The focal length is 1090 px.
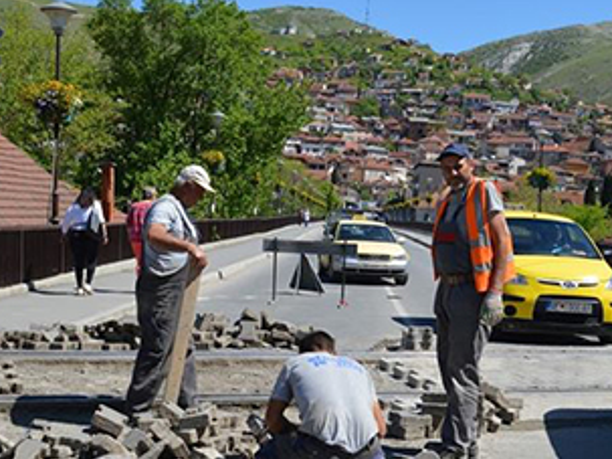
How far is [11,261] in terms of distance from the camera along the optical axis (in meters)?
19.2

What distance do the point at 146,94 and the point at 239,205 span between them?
767 centimetres

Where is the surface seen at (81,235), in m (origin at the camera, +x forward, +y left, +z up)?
(18.57, 3.76, -0.10)

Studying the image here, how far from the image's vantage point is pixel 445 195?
7275mm

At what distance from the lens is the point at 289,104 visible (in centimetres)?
5861

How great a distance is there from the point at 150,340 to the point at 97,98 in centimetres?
4580

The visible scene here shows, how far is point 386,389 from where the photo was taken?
9777 mm

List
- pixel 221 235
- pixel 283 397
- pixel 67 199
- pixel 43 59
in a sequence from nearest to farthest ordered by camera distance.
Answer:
pixel 283 397, pixel 67 199, pixel 221 235, pixel 43 59

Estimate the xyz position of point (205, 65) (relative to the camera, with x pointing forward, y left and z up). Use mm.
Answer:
(57064, 5214, 8480)

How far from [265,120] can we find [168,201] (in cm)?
5009

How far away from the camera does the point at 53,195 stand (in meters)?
26.4

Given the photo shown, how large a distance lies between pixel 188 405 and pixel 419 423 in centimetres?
181

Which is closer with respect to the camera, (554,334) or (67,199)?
(554,334)

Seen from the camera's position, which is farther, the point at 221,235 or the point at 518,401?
the point at 221,235

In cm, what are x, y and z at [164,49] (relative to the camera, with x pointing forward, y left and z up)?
(5858, 748, 954)

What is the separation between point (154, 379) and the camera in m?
7.79

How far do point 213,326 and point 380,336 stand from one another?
2.81 m

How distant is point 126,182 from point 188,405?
4722 centimetres

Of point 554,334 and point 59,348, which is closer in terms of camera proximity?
point 59,348

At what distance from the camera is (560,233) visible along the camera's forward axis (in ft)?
48.6

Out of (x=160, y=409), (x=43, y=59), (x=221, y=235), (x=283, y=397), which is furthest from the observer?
(x=43, y=59)

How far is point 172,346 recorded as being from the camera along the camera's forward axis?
800cm

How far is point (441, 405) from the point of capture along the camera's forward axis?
794 centimetres
